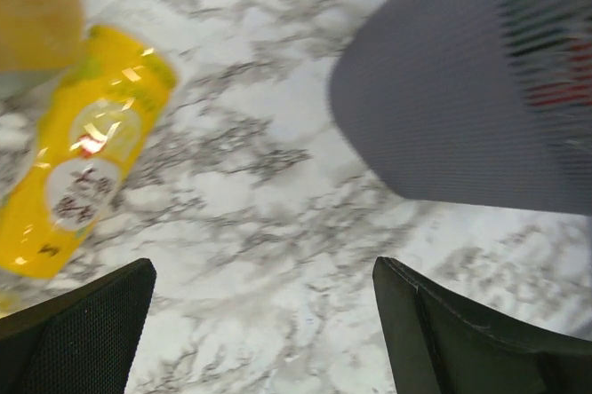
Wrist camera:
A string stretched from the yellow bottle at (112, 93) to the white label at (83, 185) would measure 0.06 metres.
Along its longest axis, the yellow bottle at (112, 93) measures 0.17 metres.
